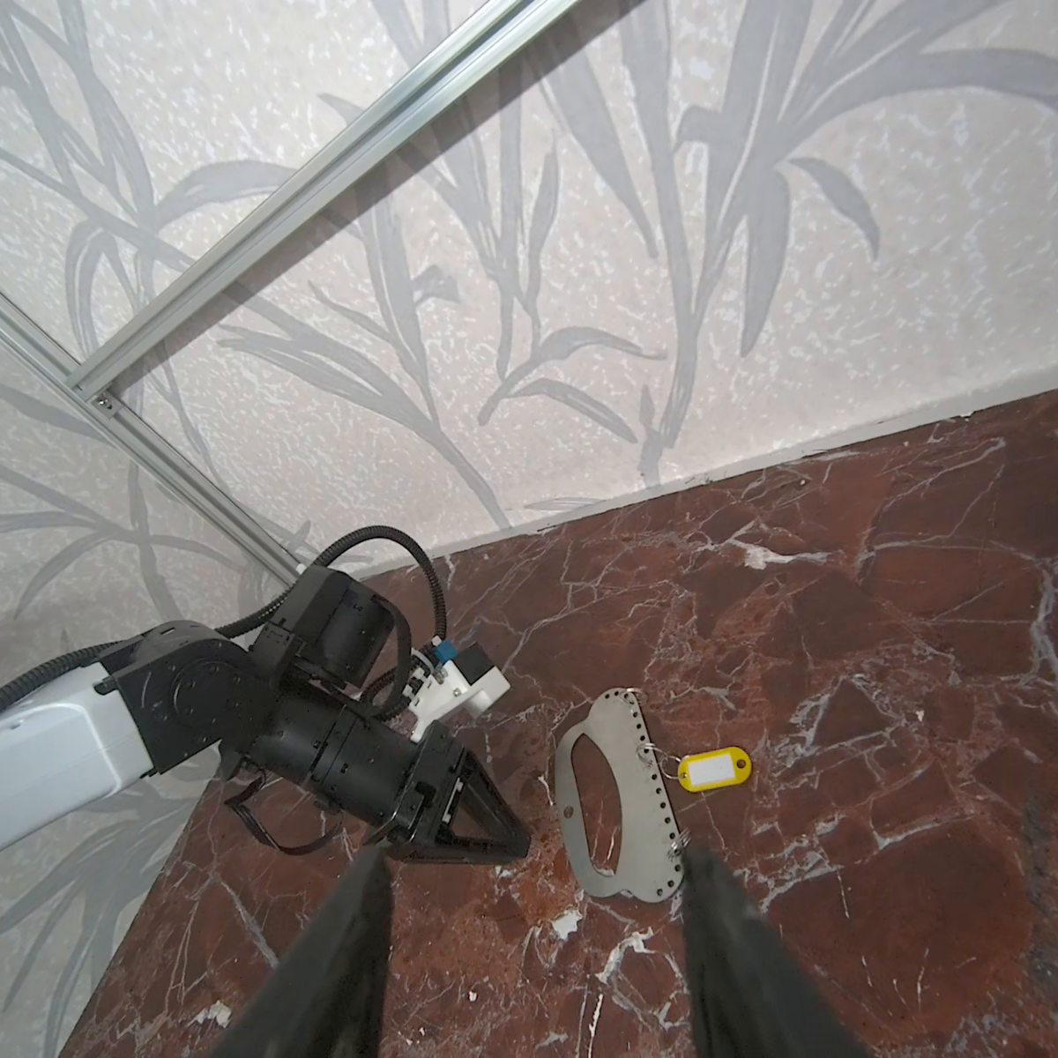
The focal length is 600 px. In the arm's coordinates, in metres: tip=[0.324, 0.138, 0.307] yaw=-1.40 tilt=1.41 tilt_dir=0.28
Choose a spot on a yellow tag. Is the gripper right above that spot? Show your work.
Yellow tag: at (718, 769)
Where the gripper would land: below the picture
Error right in the picture ≈ -0.032 m
Error up in the picture ≈ 0.178 m
Picture right, in the arm's axes = (cos(yaw), sin(yaw)) = (cos(-1.40), sin(-1.40)) = (0.170, -0.985)
Picture up, in the arm's axes = (-sin(yaw), cos(yaw)) = (0.985, 0.170)
Move = error right * picture right + error up * picture up = -0.032 * (0.170, -0.985) + 0.178 * (0.985, 0.170) = (0.170, 0.062) m
New position = tip + move = (0.324, 0.138) + (0.170, 0.062) = (0.494, 0.200) m
Distance to move = sqrt(0.170^2 + 0.062^2) = 0.181 m
Lined up (within 0.02 m)? 0.181 >= 0.02, so no
